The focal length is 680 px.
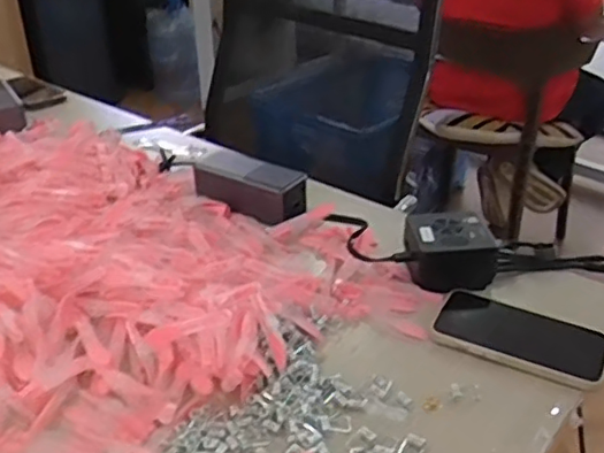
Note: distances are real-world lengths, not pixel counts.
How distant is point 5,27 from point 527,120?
1.847m

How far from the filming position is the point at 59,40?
2.590 m

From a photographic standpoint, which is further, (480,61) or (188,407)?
(480,61)

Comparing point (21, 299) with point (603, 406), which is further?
point (603, 406)

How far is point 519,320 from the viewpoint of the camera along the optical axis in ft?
1.981

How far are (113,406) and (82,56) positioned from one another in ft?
7.818

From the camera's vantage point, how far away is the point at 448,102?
1642 millimetres

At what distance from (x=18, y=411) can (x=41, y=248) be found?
7.00 inches

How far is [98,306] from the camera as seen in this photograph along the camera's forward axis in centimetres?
60.2

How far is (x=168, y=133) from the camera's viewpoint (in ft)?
3.029

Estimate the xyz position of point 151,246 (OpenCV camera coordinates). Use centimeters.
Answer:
(-14.5, 1.9, 66.6)

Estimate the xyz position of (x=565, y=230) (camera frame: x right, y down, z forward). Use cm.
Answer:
(79.4, 1.2, 201.6)

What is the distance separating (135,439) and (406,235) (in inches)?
12.34

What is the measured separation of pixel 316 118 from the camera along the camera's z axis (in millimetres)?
1809

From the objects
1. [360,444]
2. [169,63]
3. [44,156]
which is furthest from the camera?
[169,63]

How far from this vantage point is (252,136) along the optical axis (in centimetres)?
177.1

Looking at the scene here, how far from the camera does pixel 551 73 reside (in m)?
1.569

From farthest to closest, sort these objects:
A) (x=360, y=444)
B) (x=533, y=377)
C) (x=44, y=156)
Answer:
1. (x=44, y=156)
2. (x=533, y=377)
3. (x=360, y=444)

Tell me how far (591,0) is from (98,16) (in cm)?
188.4

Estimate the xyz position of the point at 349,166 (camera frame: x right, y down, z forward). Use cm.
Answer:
(12.6, -16.1, 180.9)

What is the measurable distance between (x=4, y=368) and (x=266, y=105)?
4.325 ft

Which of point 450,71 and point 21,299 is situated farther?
point 450,71

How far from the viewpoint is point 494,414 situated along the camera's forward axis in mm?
511
